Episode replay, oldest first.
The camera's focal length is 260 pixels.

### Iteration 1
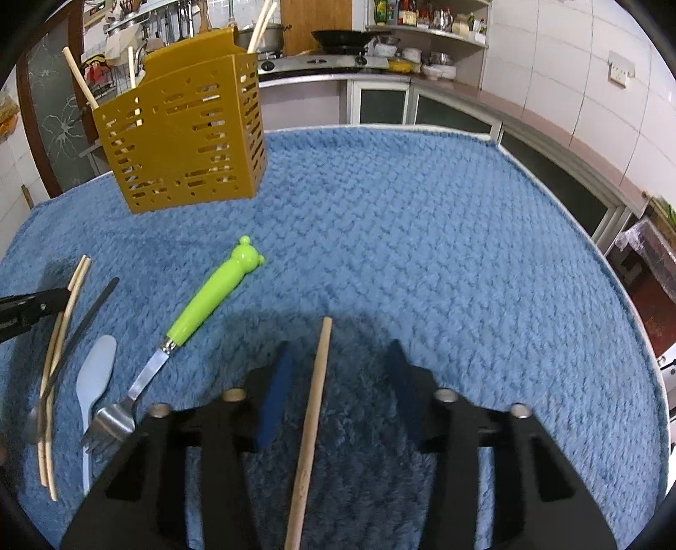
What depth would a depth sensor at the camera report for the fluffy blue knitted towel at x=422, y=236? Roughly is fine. 7 in
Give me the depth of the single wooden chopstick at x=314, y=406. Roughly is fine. 4 in
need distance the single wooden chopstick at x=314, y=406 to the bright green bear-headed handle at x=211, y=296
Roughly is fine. 3 in

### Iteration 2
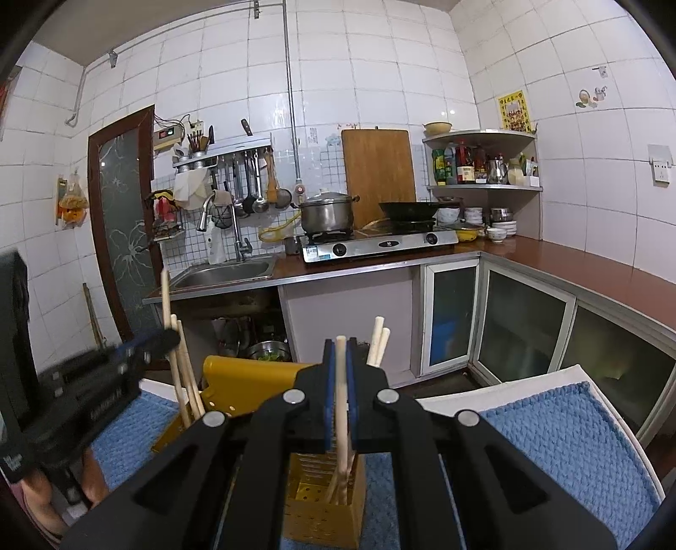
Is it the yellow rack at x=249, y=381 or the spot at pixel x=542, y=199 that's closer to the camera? The yellow rack at x=249, y=381
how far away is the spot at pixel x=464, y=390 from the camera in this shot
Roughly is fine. 45 in

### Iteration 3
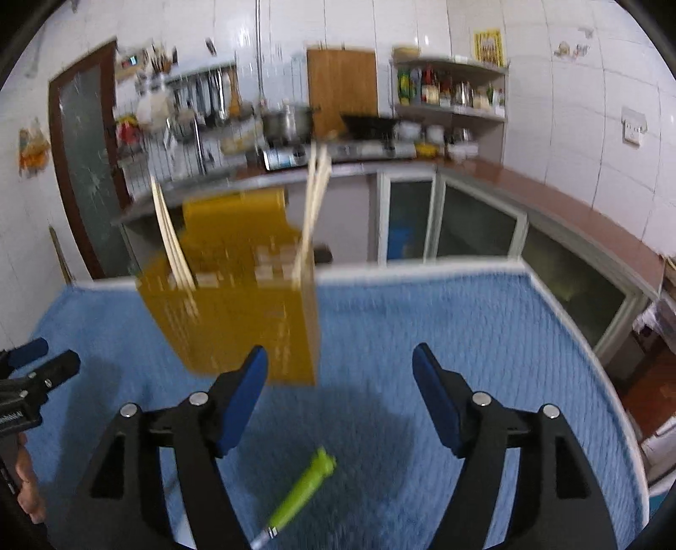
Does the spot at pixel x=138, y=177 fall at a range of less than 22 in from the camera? No
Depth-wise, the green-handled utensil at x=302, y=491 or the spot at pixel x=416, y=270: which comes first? The green-handled utensil at x=302, y=491
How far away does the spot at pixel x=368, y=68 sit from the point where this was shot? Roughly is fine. 48 in

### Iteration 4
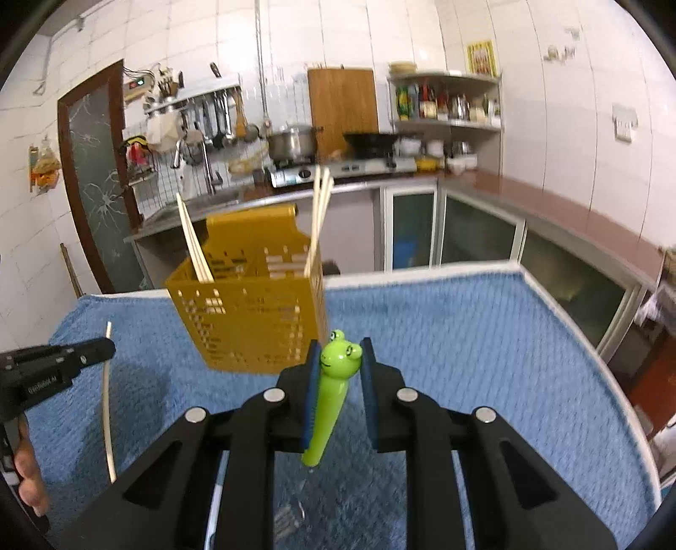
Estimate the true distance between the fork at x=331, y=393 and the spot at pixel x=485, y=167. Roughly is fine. 72 in
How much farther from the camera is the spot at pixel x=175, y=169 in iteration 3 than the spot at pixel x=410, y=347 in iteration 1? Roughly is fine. 41 in
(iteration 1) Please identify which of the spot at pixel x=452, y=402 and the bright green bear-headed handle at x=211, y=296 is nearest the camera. The spot at pixel x=452, y=402

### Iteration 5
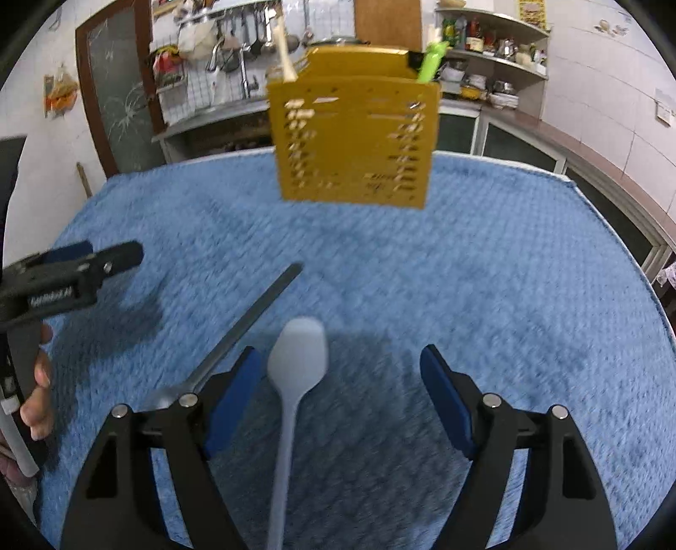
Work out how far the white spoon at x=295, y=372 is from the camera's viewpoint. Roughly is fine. 5 in
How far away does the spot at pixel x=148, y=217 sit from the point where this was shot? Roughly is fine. 11 in
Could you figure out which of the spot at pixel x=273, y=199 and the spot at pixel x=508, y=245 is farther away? The spot at pixel x=273, y=199
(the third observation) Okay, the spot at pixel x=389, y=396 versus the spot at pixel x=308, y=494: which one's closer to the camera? The spot at pixel x=308, y=494
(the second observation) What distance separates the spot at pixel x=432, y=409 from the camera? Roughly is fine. 12 in

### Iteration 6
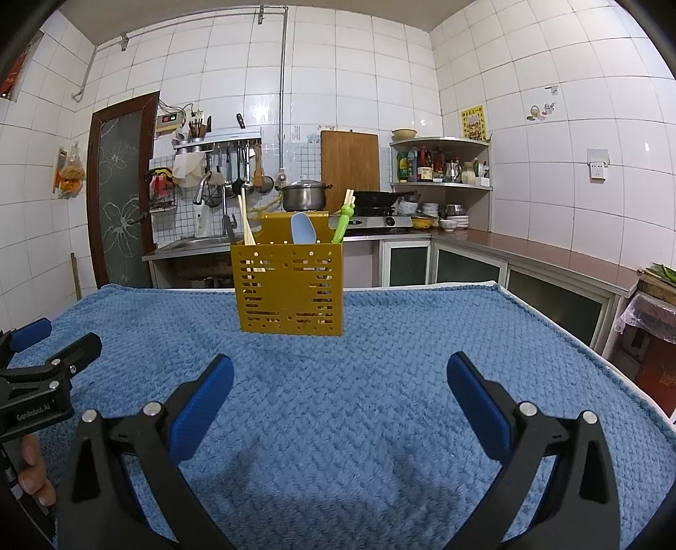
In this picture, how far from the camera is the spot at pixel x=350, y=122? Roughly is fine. 65 in
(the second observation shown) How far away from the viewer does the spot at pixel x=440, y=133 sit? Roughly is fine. 52 in
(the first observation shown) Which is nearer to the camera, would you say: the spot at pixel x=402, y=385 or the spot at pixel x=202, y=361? The spot at pixel x=402, y=385
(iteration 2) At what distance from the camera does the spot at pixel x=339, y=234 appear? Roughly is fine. 46 in
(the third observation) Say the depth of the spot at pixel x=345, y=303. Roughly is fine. 13 in
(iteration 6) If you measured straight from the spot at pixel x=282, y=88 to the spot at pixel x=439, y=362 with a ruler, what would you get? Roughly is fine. 74 in
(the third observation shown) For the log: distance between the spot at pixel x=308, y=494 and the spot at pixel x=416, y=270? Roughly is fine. 14 in
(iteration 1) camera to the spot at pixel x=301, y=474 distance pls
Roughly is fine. 3 in
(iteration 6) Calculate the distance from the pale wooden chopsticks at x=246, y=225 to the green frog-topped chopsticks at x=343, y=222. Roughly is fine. 6 in
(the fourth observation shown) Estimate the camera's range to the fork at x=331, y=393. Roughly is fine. 4 in
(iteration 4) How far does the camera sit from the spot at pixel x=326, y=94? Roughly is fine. 51 in
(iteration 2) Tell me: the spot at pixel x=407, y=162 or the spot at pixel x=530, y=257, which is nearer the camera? The spot at pixel x=530, y=257
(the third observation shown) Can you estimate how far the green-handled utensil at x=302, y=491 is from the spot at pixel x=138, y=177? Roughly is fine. 69 in
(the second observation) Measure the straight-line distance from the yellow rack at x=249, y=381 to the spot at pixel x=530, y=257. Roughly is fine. 45 in
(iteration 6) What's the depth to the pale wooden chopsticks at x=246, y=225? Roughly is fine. 15 in
